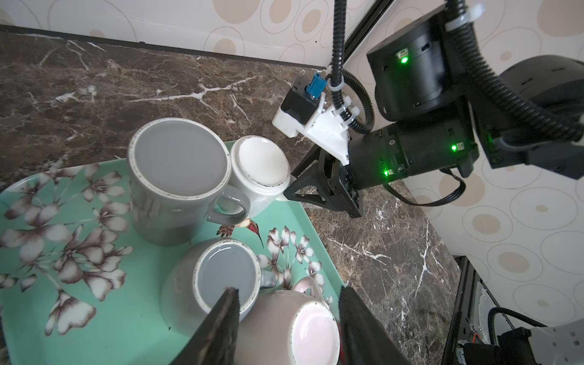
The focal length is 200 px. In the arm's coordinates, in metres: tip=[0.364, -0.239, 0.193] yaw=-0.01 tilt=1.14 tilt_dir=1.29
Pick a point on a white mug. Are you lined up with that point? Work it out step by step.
White mug: at (262, 165)
Going straight down, the gripper lands at: (207, 317)
Error right in the image ≈ 0.016 m
Error up in the image ≈ 0.145 m
Image right, in the arm's axes = (cos(yaw), sin(yaw)) = (cos(-0.01), sin(-0.01)) = (1.000, -0.010)
Image up, in the arm's axes = (-sin(yaw), cos(yaw)) = (0.010, 1.000)
Move = error right × image right + error up × image up = 0.016 × (1.000, -0.010) + 0.145 × (0.010, 1.000) = (0.017, 0.145) m
Target = tip + move = (0.364, -0.239) + (0.017, 0.145) = (0.381, -0.094) m
Length of the move = √(0.017² + 0.145²) = 0.146 m
Lined up (within 0.02 m)? 0.146 ≥ 0.02, so no
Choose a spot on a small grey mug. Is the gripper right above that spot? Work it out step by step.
Small grey mug: at (220, 277)
Going straight down, the gripper lands at: (207, 317)
Error right in the image ≈ -0.016 m, after correcting for the viewing angle (in raw pixels, the point is right of the landing spot)
Error up in the image ≈ 0.020 m
Image right, in the arm's axes = (cos(yaw), sin(yaw)) = (cos(-0.01), sin(-0.01)) = (1.000, -0.010)
Image up, in the arm's axes = (-sin(yaw), cos(yaw)) = (0.010, 1.000)
Move = error right × image right + error up × image up = -0.016 × (1.000, -0.010) + 0.020 × (0.010, 1.000) = (-0.016, 0.020) m
Target = tip + move = (0.364, -0.239) + (-0.016, 0.020) = (0.348, -0.219) m
Length of the move = √((-0.016)² + 0.020²) = 0.026 m
Lined up (within 0.02 m)? 0.026 ≥ 0.02, so no
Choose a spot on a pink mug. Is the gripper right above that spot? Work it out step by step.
Pink mug: at (294, 329)
Going straight down, the gripper lands at: (207, 317)
Error right in the image ≈ 0.048 m
Error up in the image ≈ -0.011 m
Image right, in the arm's axes = (cos(yaw), sin(yaw)) = (cos(-0.01), sin(-0.01)) = (1.000, -0.010)
Image up, in the arm's axes = (-sin(yaw), cos(yaw)) = (0.010, 1.000)
Move = error right × image right + error up × image up = 0.048 × (1.000, -0.010) + (-0.011) × (0.010, 1.000) = (0.048, -0.011) m
Target = tip + move = (0.364, -0.239) + (0.048, -0.011) = (0.412, -0.250) m
Length of the move = √(0.048² + (-0.011)²) = 0.049 m
Lined up (within 0.02 m)? 0.049 ≥ 0.02, so no
